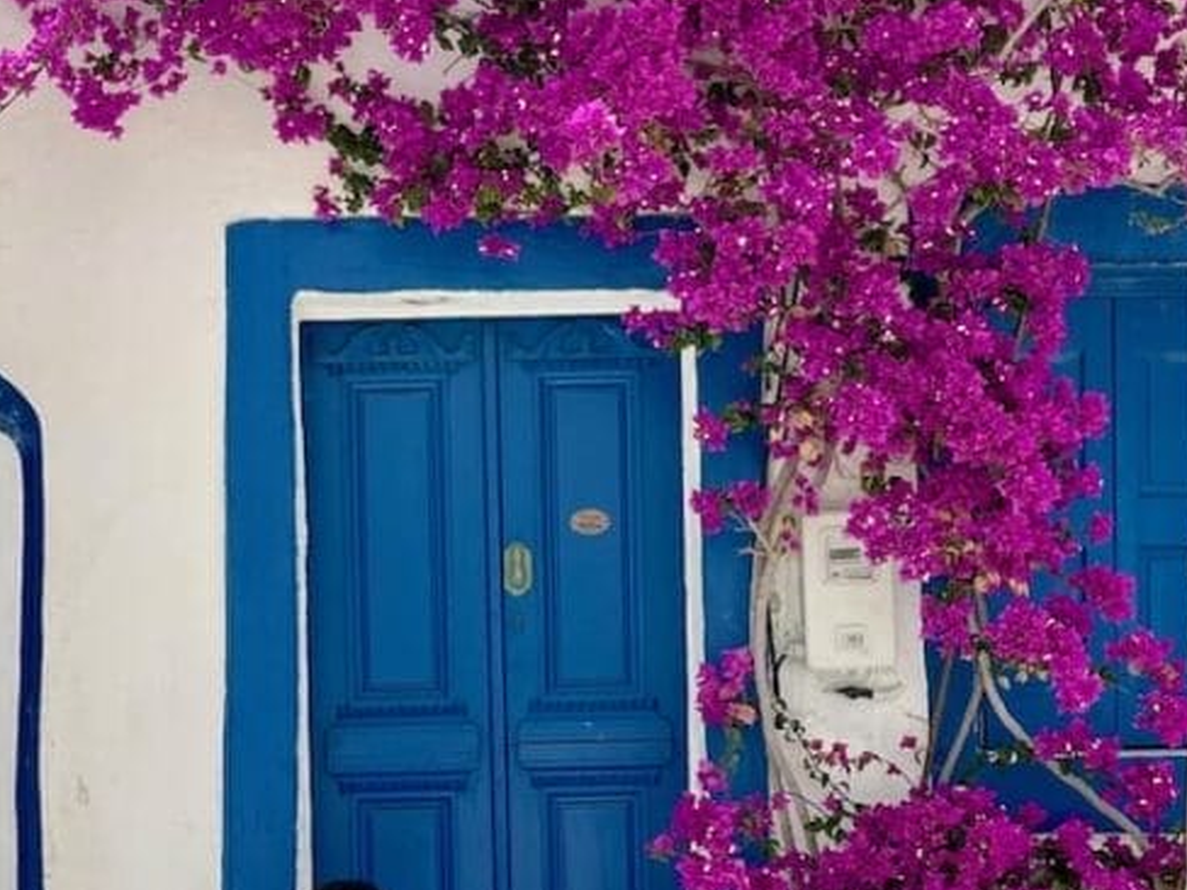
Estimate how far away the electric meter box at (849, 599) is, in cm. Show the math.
Endpoints: (843, 513), (848, 685)
Real span: about 35.7 cm
Span in the image = sqrt((848 - 843)^2 + (685 - 513)^2) = 172 px
Focal length: about 2550 px
Distance from the camera = focal length * real span / span in the image = 2550 * 35.7 / 172 = 529.3 cm
